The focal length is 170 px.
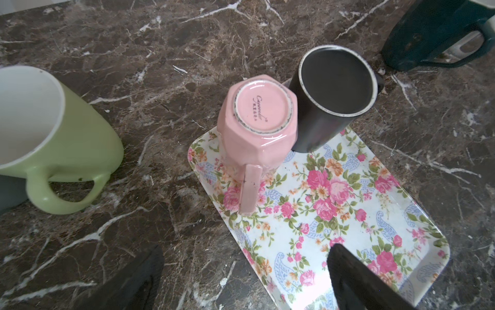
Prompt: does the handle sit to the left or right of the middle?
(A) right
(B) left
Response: B

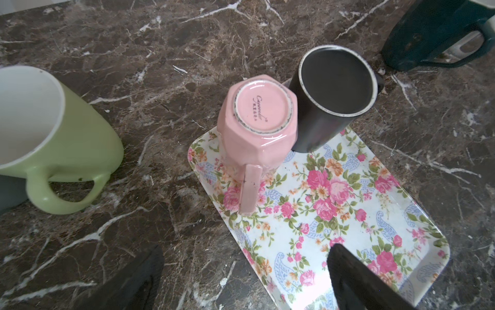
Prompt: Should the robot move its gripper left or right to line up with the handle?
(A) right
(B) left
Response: B

